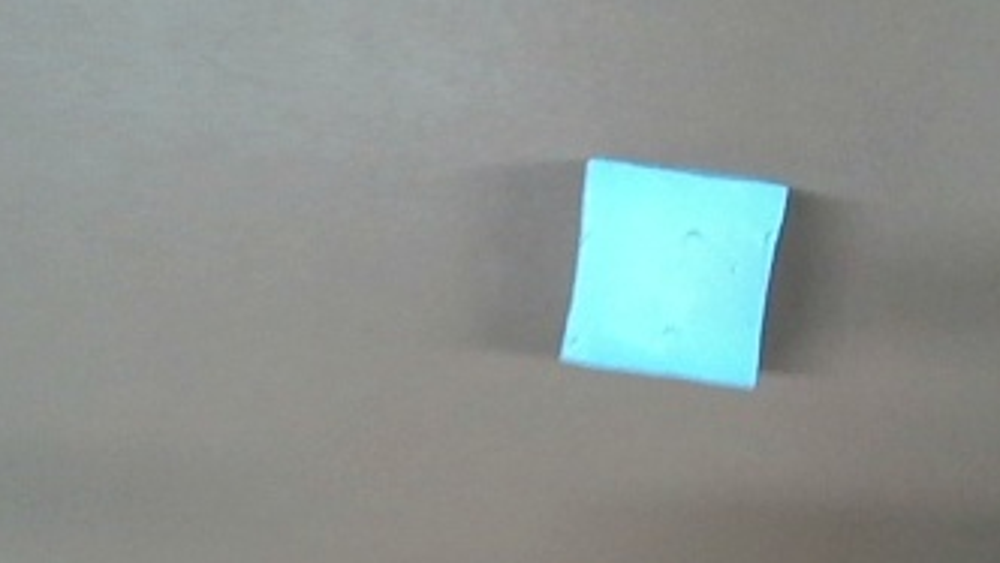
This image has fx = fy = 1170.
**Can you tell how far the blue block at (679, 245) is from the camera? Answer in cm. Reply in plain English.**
It's about 35.1 centimeters away.

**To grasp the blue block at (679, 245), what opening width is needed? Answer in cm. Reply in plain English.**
Maybe 5.7 centimeters.

